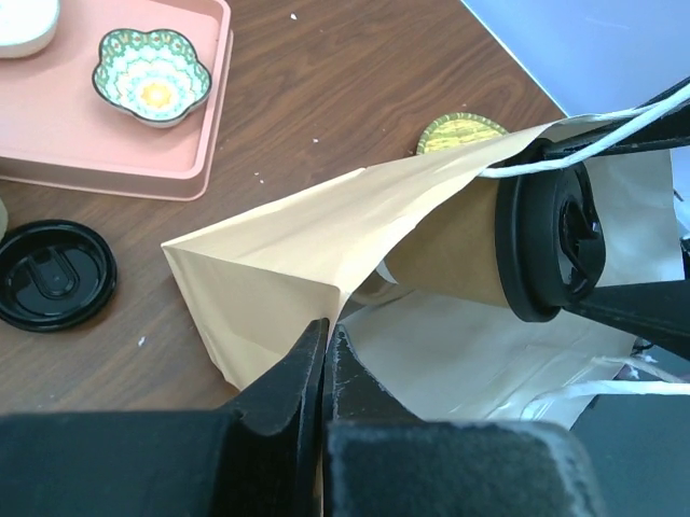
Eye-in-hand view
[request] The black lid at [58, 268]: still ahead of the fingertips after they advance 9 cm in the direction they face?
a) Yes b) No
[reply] a
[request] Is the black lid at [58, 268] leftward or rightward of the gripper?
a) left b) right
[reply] a
